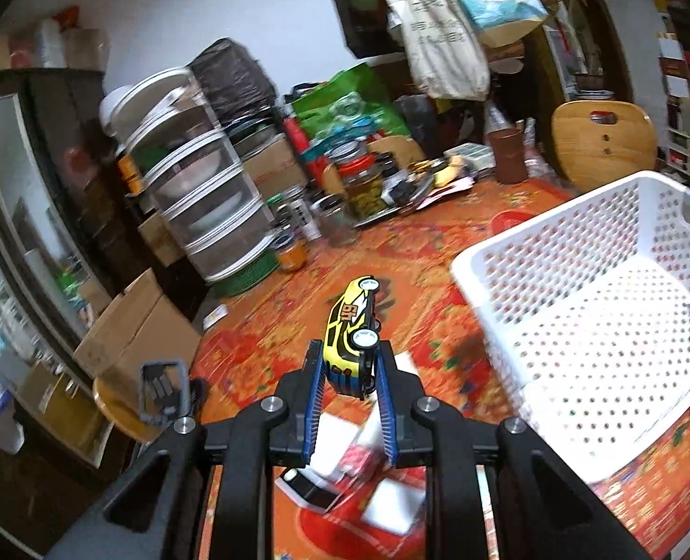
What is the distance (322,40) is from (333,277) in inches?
57.26

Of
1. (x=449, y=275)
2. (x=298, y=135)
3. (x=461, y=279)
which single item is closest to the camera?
(x=461, y=279)

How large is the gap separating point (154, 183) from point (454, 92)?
0.941 m

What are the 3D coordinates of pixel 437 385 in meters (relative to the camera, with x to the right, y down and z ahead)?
(0.108, 0.124, 0.311)

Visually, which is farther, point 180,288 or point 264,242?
point 180,288

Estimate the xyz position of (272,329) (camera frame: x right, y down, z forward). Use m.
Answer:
(-0.141, 0.098, 0.550)

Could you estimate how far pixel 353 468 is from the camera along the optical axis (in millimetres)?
233

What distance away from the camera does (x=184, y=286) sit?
4.159ft

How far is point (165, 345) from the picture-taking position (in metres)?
0.517

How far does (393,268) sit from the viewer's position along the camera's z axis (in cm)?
53.8

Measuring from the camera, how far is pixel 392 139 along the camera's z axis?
3.644ft

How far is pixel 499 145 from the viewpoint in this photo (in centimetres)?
55.5

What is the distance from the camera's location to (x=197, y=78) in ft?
2.791

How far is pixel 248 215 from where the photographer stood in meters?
0.708

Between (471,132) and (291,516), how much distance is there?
1257mm

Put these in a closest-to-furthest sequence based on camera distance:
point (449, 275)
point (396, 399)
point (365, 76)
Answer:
point (396, 399)
point (449, 275)
point (365, 76)

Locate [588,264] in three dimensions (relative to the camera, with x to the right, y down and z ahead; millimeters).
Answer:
(276, -16, 240)

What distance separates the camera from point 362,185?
0.694 metres

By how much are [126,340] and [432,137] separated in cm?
140.0

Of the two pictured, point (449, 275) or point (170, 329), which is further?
point (170, 329)

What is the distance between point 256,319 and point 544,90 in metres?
1.477

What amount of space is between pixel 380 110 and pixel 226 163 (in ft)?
2.585

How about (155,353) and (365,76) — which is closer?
(155,353)
